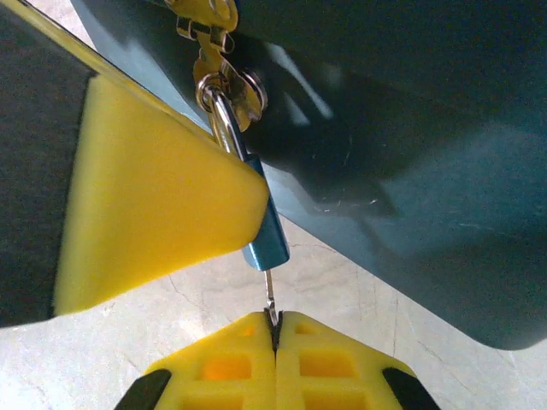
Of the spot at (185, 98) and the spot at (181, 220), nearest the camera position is the spot at (181, 220).
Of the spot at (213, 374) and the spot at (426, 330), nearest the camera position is the spot at (213, 374).
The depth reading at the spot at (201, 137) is 61 mm.
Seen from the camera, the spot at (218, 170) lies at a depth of 64 mm.
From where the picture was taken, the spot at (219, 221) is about 69 mm away.
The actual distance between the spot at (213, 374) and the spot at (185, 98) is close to 93 mm.
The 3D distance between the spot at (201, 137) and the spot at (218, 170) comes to 7 mm.
